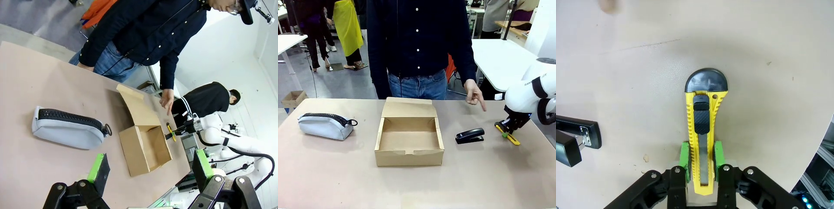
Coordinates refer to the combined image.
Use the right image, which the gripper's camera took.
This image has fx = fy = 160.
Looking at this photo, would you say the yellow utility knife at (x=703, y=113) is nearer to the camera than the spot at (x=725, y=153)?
Yep
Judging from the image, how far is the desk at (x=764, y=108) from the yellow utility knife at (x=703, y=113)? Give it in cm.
Approximately 6.5 centimeters
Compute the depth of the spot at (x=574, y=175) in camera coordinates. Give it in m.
Approximately 0.182 meters
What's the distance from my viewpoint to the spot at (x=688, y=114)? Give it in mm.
Approximately 141 millimeters
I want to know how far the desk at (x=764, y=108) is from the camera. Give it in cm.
Approximately 14.9 centimeters
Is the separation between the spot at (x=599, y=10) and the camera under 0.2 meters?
Yep
